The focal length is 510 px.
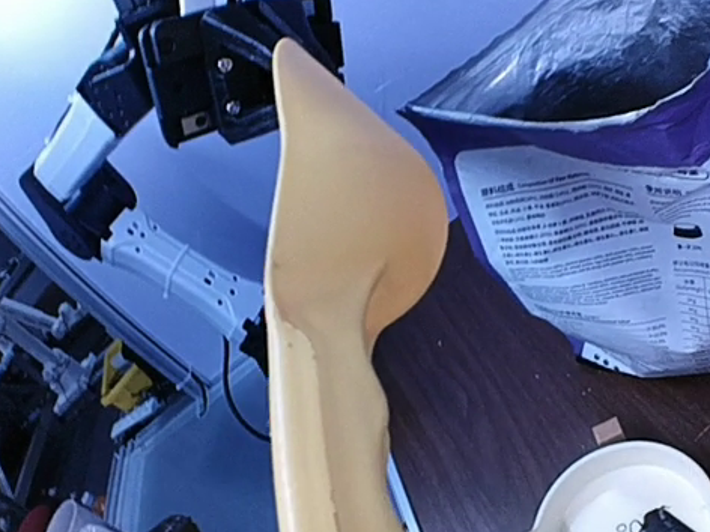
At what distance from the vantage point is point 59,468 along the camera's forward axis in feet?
10.192

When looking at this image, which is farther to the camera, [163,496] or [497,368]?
[163,496]

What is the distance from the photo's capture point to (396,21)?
2.162ft

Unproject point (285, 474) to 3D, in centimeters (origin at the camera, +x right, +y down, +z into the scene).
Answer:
(-1.4, 3.9, 8.9)

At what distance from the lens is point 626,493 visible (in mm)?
297

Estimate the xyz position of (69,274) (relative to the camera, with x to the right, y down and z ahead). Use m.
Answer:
(-0.440, 0.010, 0.705)

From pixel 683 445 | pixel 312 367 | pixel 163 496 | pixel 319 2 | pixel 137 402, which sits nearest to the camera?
pixel 312 367

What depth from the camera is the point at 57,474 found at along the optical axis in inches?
120.37

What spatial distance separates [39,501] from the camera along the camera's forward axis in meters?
2.930

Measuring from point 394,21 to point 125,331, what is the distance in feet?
2.030

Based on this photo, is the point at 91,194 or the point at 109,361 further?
the point at 109,361

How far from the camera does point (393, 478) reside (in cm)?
47.7

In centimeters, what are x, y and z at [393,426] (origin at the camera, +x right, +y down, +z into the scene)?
(3.9, 17.1, 52.8)

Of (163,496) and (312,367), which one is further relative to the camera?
(163,496)

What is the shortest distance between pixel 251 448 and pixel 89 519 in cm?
24.9

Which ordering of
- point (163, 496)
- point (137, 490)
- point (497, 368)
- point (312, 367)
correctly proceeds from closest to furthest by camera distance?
point (312, 367), point (497, 368), point (163, 496), point (137, 490)

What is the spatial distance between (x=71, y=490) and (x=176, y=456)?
2.777 metres

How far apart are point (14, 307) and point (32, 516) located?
133.9 centimetres

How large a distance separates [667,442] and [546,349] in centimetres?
16.3

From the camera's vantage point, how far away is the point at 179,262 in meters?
0.537

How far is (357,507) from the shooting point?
88mm

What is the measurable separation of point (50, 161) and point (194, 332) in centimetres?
42.0

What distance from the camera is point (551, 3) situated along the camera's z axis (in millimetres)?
225
